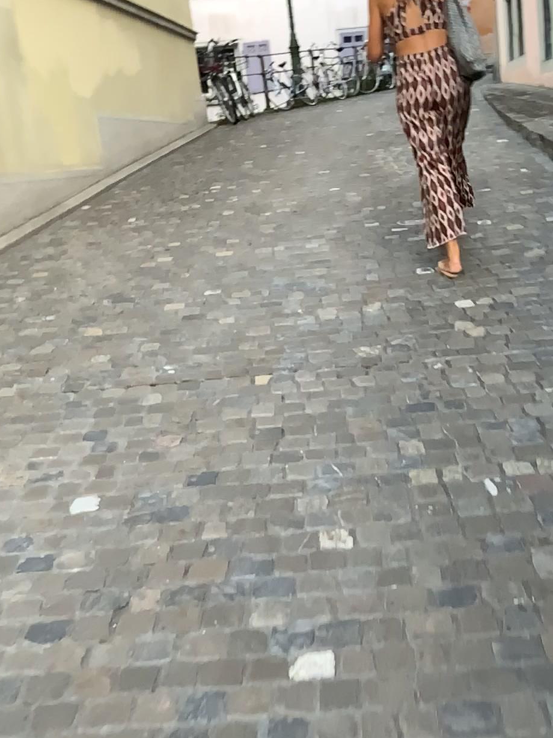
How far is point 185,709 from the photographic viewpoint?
6.38ft

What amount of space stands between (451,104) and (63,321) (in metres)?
2.13

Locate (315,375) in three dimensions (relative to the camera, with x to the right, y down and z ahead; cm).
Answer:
(15, 2, 361)

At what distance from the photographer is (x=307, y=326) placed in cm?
417

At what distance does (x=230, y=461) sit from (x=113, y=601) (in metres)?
0.76

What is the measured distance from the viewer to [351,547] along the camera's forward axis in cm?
247

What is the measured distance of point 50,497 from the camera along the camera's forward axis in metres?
2.88

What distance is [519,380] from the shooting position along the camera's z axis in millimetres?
3349

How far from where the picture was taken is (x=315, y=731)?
185cm

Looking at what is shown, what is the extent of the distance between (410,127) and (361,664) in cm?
320

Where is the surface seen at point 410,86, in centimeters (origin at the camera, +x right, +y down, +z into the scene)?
(64, -134, 460)

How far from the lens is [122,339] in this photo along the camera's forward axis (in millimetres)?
4256

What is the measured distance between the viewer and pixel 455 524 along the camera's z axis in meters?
2.51

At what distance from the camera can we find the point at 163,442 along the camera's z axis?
125 inches

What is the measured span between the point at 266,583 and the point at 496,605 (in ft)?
1.82

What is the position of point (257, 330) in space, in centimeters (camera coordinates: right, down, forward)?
(-8, -17, 418)
